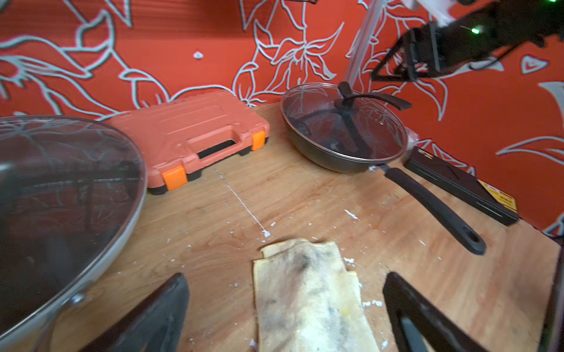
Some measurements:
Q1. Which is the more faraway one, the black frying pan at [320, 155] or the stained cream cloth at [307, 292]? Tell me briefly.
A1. Farther: the black frying pan

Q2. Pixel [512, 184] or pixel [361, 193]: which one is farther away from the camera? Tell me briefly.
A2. Pixel [512, 184], by depth.

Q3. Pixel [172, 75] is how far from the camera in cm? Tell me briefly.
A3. 45.7 cm.

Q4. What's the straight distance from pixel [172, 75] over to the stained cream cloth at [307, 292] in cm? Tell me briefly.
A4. Roughly 50.3 cm.

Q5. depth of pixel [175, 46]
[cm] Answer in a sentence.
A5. It's roughly 42.7 cm from the lens.

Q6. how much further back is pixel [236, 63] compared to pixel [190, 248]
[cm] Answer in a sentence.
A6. My estimate is 22.9 cm.

